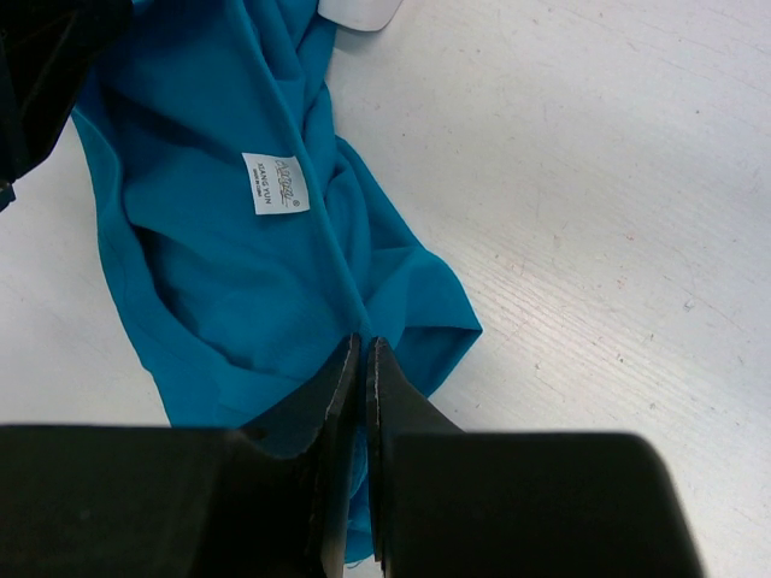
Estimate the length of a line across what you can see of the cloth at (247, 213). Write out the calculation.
Real size ≈ 13.1 cm
Edge pixels: (108, 281), (360, 160)
Size in the image = sqrt((360 - 108)^2 + (281 - 160)^2) = 280 px
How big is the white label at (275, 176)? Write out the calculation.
Real size ≈ 2.5 cm
Edge pixels: (271, 155), (284, 214)
Size in the image = sqrt((284 - 271)^2 + (214 - 155)^2) = 60 px
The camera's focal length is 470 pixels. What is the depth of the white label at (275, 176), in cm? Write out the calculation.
Distance from the camera = focal length * real size / size in the image = 470 * 2.5 / 60 = 19.6 cm
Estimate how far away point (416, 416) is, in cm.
8.6
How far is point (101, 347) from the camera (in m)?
0.27
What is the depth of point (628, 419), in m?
0.21
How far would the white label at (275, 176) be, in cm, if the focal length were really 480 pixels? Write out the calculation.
Distance from the camera = focal length * real size / size in the image = 480 * 2.5 / 60 = 20.0 cm
